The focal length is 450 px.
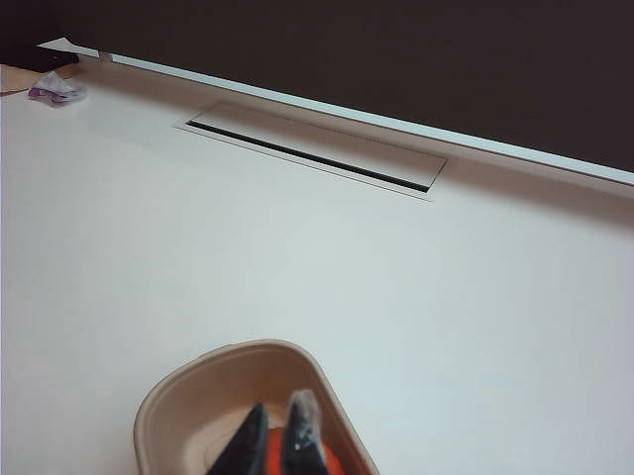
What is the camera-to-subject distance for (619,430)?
31.3 centimetres

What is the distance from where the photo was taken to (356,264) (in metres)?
0.44

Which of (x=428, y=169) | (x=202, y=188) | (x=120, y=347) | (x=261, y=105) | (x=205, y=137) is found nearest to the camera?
(x=120, y=347)

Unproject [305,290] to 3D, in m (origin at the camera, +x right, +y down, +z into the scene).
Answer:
(-0.016, 0.050, 0.411)

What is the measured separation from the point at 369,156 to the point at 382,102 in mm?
87

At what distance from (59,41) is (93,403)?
899mm

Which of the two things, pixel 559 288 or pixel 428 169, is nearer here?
pixel 559 288

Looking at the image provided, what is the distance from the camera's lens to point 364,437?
305 mm

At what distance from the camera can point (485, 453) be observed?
0.30 m

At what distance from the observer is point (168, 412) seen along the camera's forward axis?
0.28 metres

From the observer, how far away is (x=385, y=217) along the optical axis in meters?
0.50

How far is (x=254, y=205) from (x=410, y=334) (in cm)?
23.7

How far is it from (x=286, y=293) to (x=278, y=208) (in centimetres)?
13.4

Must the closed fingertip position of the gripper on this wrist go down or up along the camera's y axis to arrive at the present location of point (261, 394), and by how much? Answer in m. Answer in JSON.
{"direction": "down", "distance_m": 0.073}

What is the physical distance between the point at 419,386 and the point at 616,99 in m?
0.40

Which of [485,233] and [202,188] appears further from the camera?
[202,188]

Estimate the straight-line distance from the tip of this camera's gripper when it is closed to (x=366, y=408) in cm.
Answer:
24.5

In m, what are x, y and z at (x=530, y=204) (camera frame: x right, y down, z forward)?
(0.242, -0.037, 0.528)

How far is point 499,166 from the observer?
1.951 ft

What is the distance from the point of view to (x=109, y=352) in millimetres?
353

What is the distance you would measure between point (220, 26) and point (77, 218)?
37.6cm

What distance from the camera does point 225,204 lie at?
0.51 m

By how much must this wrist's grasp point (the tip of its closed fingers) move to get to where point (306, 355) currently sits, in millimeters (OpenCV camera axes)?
(-2, 41, 198)

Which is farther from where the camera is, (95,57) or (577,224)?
(95,57)

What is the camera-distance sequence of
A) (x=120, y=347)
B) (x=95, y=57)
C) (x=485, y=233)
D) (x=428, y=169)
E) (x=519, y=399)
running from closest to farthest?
(x=519, y=399)
(x=120, y=347)
(x=485, y=233)
(x=428, y=169)
(x=95, y=57)

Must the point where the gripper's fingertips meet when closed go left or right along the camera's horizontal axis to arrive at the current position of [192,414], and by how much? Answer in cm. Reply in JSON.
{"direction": "left", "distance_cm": 7.5}

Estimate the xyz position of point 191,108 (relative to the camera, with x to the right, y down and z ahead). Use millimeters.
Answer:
(-208, -203, 718)
